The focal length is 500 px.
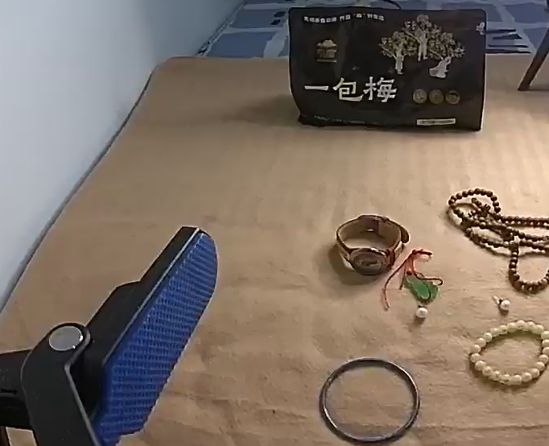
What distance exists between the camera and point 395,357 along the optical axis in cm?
36.7

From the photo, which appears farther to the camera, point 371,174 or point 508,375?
point 371,174

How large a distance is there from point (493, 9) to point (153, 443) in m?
0.970

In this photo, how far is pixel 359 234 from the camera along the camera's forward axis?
46.4 centimetres

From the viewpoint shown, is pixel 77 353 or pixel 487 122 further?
pixel 487 122

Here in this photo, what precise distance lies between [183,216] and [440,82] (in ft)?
1.080

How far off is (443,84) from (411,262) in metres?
0.239

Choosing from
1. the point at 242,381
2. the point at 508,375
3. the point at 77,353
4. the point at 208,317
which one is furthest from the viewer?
the point at 208,317

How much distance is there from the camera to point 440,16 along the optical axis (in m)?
0.497

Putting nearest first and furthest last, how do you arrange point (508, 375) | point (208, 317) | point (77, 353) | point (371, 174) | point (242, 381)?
point (77, 353), point (508, 375), point (242, 381), point (208, 317), point (371, 174)

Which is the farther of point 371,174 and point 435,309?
point 371,174

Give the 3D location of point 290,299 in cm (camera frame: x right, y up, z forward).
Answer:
(1.1, -6.5, 42.5)

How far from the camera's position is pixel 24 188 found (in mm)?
503

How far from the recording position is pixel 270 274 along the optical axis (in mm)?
449

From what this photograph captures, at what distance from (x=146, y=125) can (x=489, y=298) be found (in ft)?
1.627

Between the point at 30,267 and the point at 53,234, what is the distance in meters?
0.052

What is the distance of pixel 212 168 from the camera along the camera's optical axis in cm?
58.1

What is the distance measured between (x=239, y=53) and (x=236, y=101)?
213 millimetres

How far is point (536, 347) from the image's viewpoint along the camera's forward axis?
34.0cm

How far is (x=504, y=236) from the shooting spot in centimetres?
42.7

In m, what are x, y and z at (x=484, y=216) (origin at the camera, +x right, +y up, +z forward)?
(0.200, 0.001, 0.450)

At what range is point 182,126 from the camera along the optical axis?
660 mm

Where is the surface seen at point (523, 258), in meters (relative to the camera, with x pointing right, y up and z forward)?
(0.217, -0.040, 0.403)
